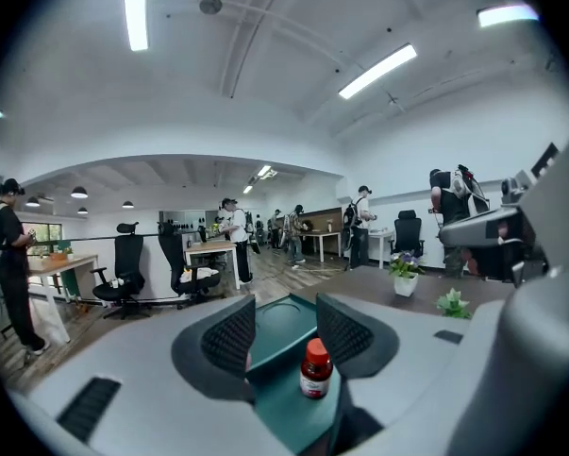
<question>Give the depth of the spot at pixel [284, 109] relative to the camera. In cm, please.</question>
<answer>Close to 248.0 cm.</answer>
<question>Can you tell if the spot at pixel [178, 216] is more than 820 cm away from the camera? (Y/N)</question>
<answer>N.</answer>
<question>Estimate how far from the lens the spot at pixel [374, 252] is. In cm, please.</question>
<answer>Around 307.5 cm.</answer>
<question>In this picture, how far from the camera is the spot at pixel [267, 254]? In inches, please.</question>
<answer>Somewhere near 205.1 in.</answer>
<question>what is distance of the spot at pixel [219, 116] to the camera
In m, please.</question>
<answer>1.923 m.</answer>
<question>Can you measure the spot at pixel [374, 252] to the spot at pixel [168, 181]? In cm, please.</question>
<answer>Approximately 758.7 cm.</answer>
